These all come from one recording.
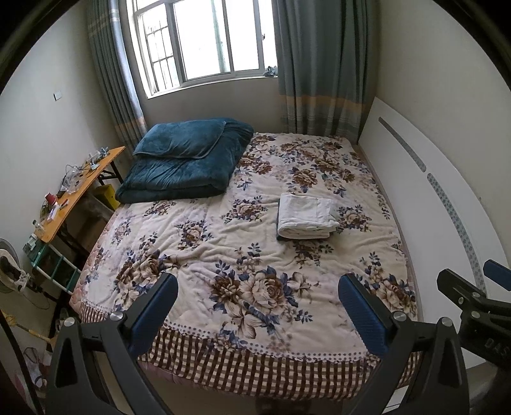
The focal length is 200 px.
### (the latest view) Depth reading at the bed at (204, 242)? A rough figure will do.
roughly 93 cm

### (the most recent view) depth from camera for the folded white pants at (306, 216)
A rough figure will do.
roughly 88 cm

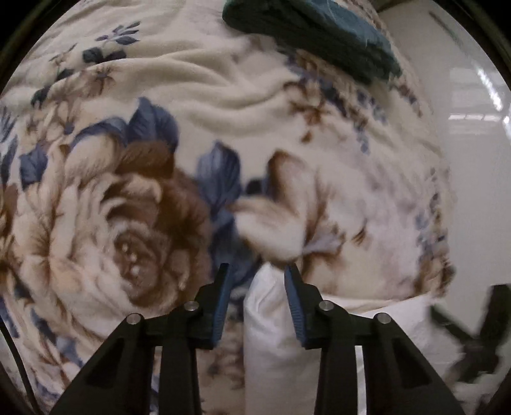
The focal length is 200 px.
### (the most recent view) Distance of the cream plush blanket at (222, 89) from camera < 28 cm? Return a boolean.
true

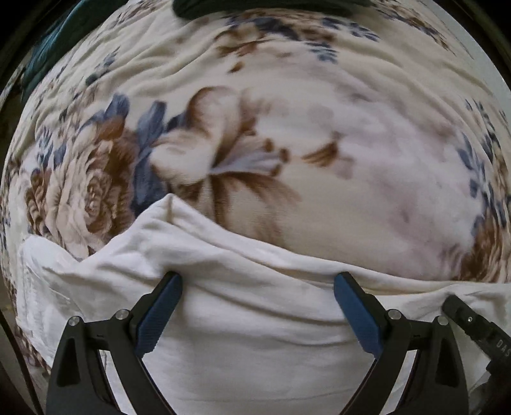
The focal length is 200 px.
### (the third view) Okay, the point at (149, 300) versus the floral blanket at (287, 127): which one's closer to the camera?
the point at (149, 300)

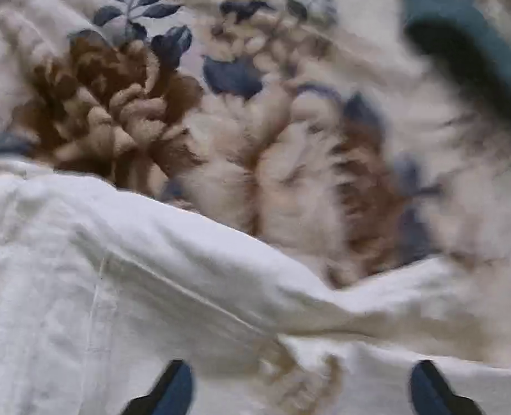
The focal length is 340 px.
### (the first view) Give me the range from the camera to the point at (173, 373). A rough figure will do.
roughly 50 cm

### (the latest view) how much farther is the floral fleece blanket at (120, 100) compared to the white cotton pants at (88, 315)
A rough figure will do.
roughly 6 cm

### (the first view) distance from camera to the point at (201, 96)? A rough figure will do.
roughly 168 cm

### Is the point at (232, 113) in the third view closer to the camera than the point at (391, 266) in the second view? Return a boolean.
true

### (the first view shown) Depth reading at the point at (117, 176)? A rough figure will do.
roughly 158 cm

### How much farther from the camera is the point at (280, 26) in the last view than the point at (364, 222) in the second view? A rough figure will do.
6 cm

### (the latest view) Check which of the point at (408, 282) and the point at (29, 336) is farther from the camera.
the point at (408, 282)

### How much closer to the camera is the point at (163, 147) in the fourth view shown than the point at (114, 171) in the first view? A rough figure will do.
134 cm

